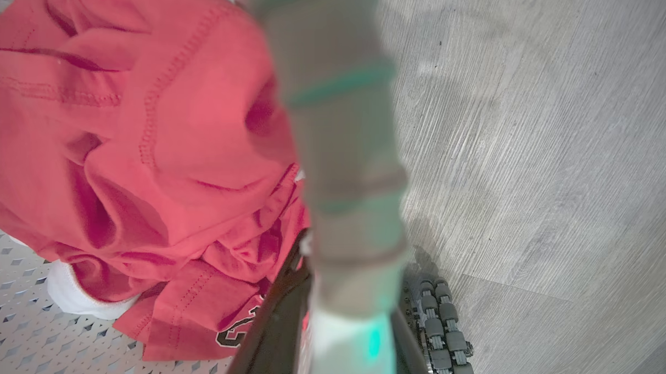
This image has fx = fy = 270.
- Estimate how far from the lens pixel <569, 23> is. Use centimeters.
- 32.6 centimeters from the camera.
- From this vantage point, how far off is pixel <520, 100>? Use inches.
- Its depth is about 14.0 inches.
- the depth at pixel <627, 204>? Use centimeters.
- 36.9 centimeters, roughly.
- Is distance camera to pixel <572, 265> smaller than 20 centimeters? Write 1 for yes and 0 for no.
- 0
